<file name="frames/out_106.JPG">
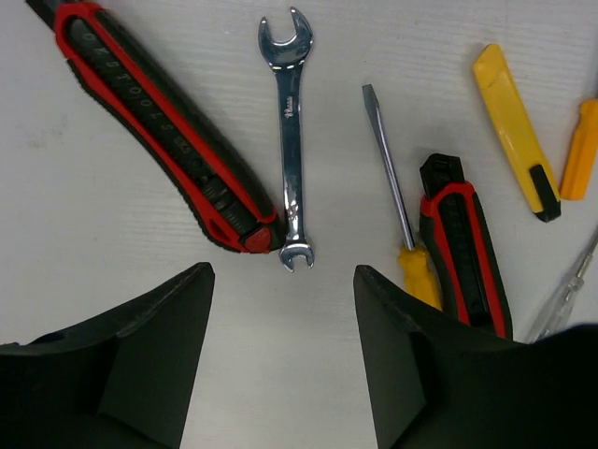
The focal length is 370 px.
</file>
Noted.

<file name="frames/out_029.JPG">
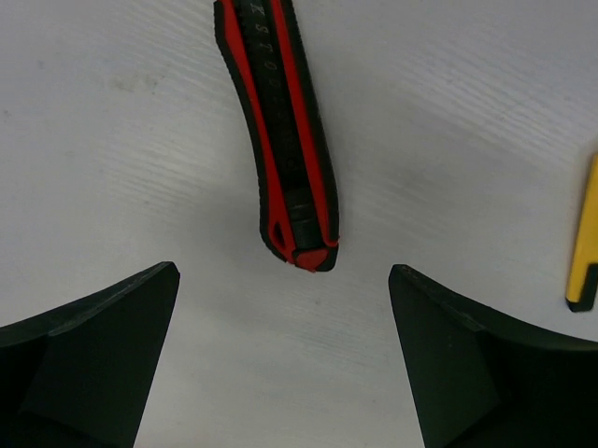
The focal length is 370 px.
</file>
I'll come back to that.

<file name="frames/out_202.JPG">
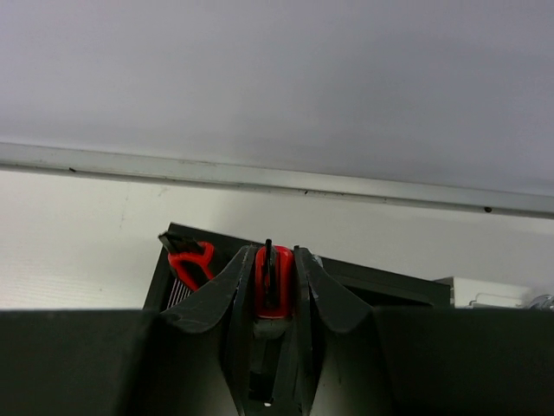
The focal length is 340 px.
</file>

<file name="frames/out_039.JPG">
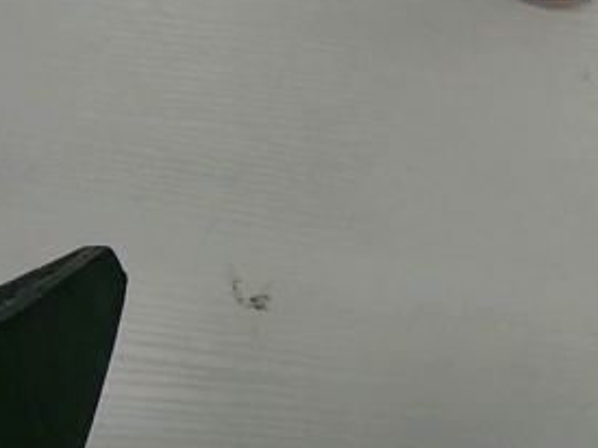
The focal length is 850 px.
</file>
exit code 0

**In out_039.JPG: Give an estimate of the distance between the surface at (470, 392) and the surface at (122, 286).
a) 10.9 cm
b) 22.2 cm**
b

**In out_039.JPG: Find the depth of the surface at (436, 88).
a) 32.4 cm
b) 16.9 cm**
a

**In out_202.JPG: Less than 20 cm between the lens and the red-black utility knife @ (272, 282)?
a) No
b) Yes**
b

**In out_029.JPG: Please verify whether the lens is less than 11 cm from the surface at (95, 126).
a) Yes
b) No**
b

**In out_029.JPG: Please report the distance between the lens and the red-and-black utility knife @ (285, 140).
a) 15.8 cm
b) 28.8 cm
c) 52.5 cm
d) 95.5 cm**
a

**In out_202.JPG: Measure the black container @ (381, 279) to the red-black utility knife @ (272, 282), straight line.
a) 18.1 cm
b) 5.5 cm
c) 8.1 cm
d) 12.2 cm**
d

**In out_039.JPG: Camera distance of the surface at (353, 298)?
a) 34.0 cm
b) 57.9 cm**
a

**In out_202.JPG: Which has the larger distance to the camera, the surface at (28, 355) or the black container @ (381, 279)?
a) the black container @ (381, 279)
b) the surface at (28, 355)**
a

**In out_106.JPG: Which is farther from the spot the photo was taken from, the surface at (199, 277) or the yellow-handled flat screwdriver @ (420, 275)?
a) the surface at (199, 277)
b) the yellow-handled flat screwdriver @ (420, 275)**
b

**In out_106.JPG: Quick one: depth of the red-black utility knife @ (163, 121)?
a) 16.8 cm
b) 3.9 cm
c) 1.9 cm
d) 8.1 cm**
a

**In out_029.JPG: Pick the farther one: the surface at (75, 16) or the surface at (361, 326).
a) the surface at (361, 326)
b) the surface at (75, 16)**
a

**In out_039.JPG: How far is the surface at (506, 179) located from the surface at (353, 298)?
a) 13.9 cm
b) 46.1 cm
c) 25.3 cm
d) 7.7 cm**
d

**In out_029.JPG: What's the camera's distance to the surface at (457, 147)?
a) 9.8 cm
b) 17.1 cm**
b

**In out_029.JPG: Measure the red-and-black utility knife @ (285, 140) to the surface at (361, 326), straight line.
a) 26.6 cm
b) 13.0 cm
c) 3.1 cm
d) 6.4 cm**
b

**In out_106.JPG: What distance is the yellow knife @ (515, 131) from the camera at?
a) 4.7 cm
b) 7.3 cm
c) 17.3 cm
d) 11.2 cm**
c

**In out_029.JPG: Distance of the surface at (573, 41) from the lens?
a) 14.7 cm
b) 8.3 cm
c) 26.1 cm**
a

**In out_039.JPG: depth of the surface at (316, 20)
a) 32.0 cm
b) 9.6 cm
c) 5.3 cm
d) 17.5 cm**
a

